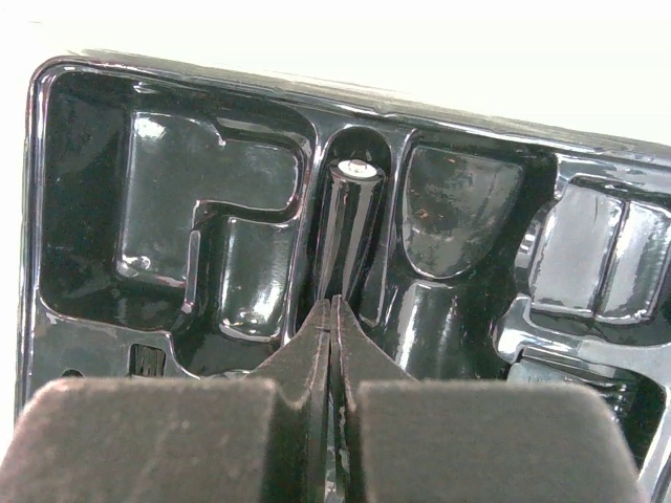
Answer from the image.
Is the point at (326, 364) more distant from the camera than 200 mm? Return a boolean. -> false
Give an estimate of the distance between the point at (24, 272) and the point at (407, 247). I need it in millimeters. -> It comes to 155 mm.
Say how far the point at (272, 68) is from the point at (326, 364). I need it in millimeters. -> The distance is about 150 mm.
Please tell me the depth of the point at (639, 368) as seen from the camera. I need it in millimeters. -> Approximately 142 mm.
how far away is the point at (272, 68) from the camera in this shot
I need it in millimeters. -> It's 188 mm away.
